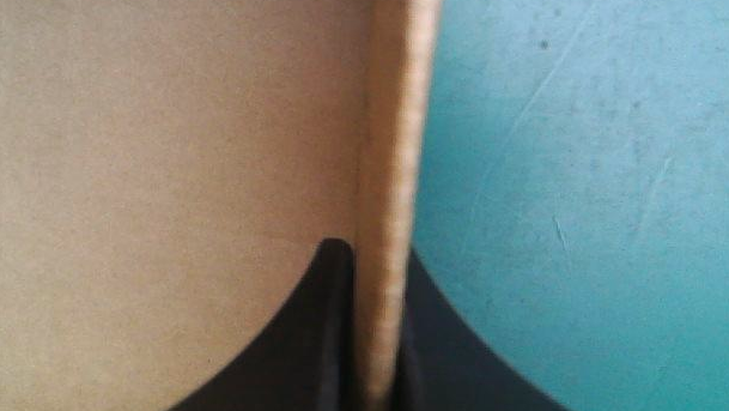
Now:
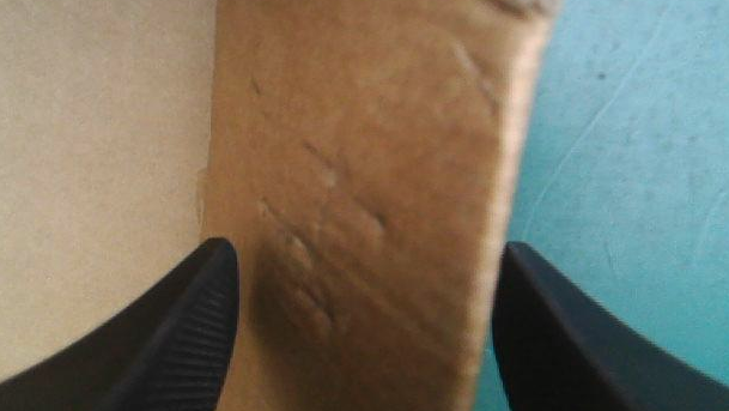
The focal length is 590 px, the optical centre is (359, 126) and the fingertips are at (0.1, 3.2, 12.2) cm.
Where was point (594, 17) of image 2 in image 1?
out of view
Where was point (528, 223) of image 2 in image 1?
[476, 199]
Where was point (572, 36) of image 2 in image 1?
[514, 5]
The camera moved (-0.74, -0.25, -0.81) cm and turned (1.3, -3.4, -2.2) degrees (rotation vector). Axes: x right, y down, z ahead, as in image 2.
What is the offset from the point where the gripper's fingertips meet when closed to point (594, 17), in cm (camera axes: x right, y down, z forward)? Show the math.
In image 1: out of view, so can't triangulate
Depth ~ 16.2 cm
Right of the camera = (x - centre x) * depth / focal length = (594 - 359) * 16.2 / 590 = 6.5 cm
Down from the camera = (y - centre y) * depth / focal length = (17 - 126) * 16.2 / 590 = -3.0 cm
From the fingertips = (right, down, depth) - fingertips = (6.5, -3.0, 16.2) - (0.1, 3.2, 12.2) = (6.4, -6.2, 4.0) cm
Between the fingers? no
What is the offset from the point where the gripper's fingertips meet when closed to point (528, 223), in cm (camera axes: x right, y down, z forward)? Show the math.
In image 1: (476, 199)
Lens distortion: small
Corrected for the turn = (476, 199) rotated by (-1.3, 3.4, 2.2) degrees = (510, 219)
Parallax in x = 510 - 528 = -18 px
Pixels from centre = 510 - 359 = 151 px
Depth = (focal length * move right - pixels from centre * move ahead) / parallax = (590 * (-0.74) - 151 * (-0.81)) / (-18) = (-436.6 - (-122.31)) / (-18) = -314.29 / (-18) = 17.5 cm
Right of the camera = (x - centre x) * depth / focal length = (528 - 359) * 17.5 / 590 = 5.0 cm
Down from the camera = (y - centre y) * depth / focal length = (223 - 126) * 17.5 / 590 = 2.9 cm
From the fingertips = (right, down, depth) - fingertips = (5.0, 2.9, 17.5) - (0.1, 3.2, 12.2) = (4.9, -0.3, 5.3) cm
Between the fingers? no
